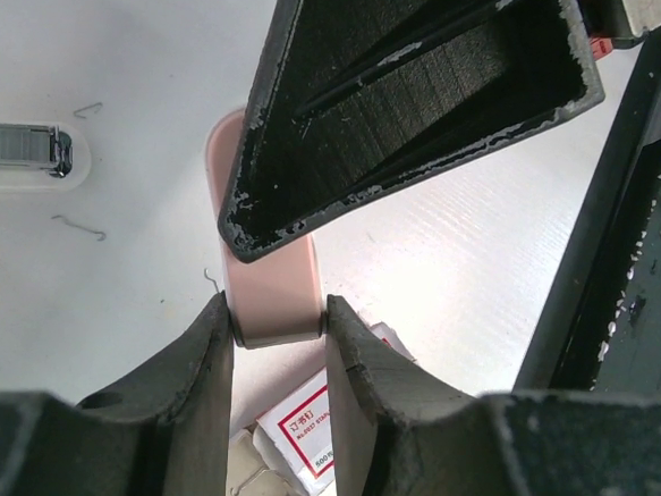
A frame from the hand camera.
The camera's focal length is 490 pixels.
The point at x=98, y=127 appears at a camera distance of 20 cm.
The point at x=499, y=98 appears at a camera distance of 10 cm.
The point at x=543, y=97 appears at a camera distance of 9 cm.
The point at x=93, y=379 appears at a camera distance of 18 cm.
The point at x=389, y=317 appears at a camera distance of 23 cm.
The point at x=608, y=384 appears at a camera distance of 26 cm.
